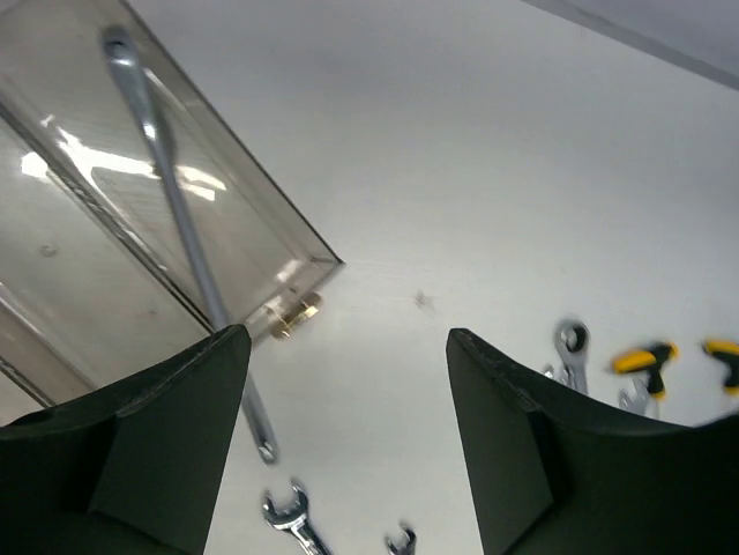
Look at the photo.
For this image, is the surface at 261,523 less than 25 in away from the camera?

yes

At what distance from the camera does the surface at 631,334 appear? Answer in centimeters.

43.0 cm or so.

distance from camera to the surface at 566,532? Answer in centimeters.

Maybe 6.9 cm.

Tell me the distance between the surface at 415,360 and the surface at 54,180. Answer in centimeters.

Best guess: 26.5 cm.

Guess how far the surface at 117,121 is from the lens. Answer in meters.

0.269 m or so.

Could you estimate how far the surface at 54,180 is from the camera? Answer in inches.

I'd estimate 10.2 in.

